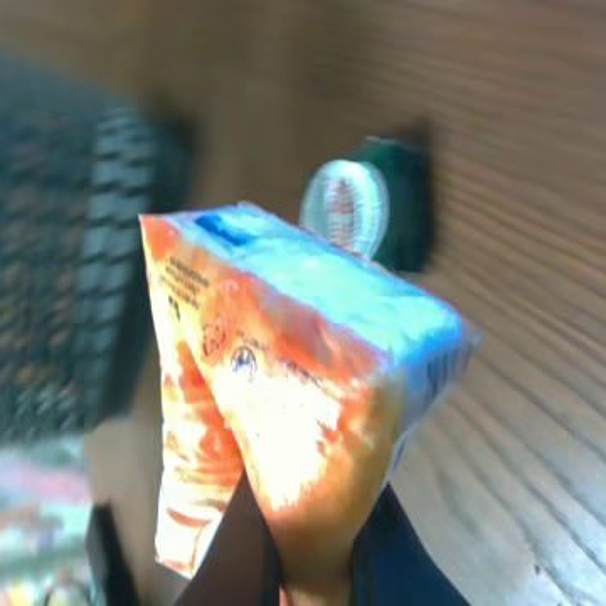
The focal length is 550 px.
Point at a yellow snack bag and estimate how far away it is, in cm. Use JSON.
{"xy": [317, 352], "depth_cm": 6.5}
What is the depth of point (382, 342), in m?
0.064
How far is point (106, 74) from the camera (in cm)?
79.6
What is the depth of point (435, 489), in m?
0.232
